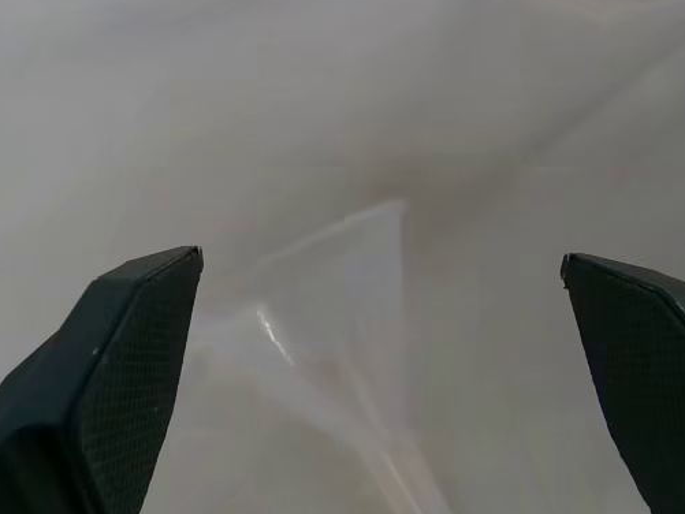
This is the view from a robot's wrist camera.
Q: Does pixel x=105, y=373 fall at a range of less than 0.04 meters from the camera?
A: no
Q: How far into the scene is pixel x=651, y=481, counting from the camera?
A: 0.074 meters
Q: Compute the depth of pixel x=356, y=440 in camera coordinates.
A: 0.123 meters
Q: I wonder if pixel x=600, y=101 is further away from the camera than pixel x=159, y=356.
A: yes
